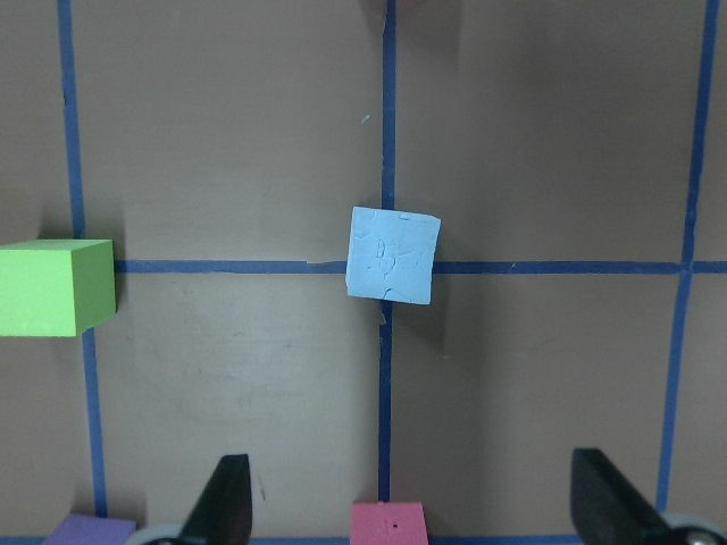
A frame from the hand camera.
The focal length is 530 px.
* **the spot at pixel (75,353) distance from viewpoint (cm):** 43
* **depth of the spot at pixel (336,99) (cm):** 40
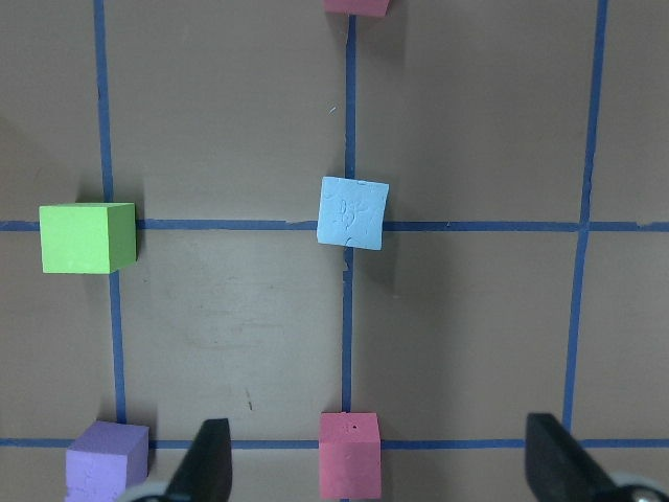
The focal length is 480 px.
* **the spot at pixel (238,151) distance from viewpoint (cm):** 48
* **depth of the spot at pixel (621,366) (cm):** 52
